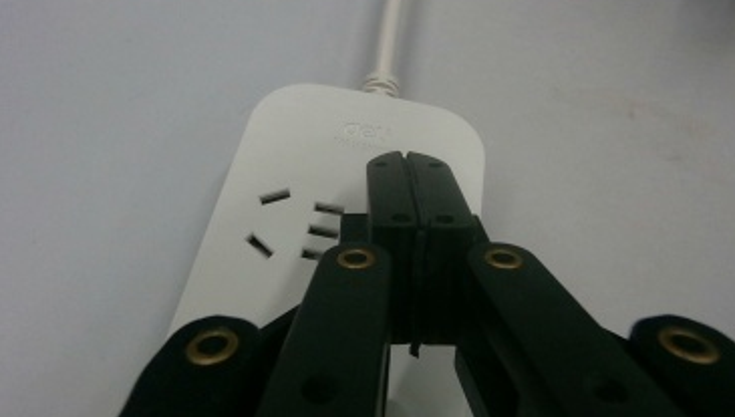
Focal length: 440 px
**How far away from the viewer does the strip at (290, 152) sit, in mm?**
120 mm.

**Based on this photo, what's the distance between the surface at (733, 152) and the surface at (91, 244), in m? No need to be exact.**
0.23 m.

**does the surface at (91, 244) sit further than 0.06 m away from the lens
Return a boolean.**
True

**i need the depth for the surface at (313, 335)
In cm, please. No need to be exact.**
6 cm.

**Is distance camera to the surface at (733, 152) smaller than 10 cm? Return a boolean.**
False

